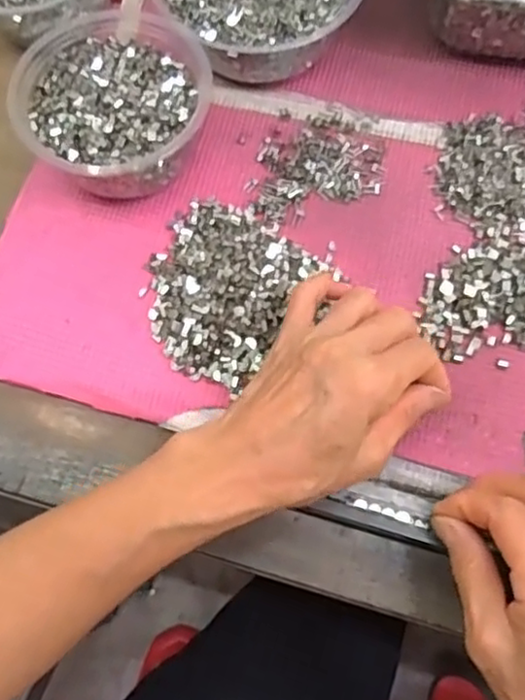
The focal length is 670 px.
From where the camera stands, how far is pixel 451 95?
1.467ft

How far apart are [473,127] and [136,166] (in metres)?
0.220

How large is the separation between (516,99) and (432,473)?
0.855 ft

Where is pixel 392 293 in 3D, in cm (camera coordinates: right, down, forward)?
(7.9, -3.4, 40.3)

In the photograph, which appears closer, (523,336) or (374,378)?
(374,378)

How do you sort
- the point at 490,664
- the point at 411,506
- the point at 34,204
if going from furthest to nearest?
the point at 34,204 > the point at 411,506 > the point at 490,664

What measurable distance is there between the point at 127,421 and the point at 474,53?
332mm

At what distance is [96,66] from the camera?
0.400 meters

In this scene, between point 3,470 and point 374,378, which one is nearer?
point 374,378

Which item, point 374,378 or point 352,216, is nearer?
point 374,378

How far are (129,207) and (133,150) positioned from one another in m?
0.051

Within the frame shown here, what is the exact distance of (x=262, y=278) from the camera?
39.8cm

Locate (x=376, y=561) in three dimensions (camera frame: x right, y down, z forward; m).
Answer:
(0.062, 0.114, 0.364)

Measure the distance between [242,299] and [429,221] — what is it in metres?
0.130

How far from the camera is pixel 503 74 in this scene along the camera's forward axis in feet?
1.477

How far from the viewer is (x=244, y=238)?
413 mm

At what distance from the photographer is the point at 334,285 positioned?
36.0cm

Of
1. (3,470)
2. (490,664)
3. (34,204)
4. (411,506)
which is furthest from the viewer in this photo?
(34,204)

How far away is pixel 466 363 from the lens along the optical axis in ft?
1.263

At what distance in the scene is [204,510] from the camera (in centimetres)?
30.3

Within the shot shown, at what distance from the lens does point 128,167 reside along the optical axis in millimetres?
383

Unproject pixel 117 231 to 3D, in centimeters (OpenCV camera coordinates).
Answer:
(-9.2, -7.5, 42.5)

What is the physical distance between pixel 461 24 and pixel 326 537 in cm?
33.0
